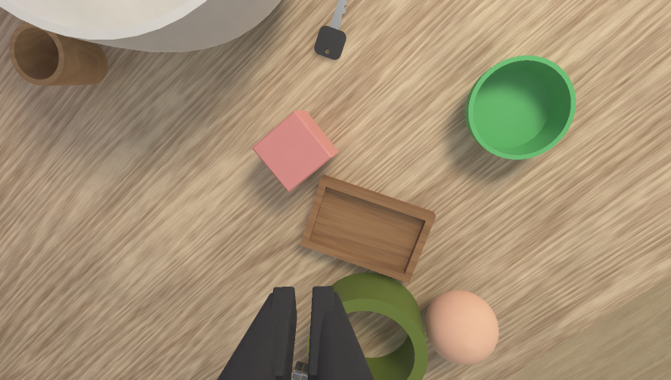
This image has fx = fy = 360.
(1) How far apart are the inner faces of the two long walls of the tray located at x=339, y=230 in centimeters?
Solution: 5.0
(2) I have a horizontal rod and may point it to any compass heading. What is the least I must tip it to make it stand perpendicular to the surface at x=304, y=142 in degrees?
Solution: 90
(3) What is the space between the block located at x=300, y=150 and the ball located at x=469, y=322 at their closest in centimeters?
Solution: 14.4
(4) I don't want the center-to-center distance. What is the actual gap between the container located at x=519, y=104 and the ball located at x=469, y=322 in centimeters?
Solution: 11.1
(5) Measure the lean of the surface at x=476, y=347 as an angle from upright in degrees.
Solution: 78
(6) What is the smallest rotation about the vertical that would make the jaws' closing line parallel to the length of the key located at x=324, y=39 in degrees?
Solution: 70
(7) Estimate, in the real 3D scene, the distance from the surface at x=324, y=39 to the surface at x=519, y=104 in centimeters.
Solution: 15.9
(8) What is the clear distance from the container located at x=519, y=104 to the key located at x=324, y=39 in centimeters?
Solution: 10.3
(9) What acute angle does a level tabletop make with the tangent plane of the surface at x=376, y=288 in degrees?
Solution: 90
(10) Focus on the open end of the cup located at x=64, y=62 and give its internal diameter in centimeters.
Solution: 3.7
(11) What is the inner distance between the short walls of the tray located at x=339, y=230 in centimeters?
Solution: 8.6
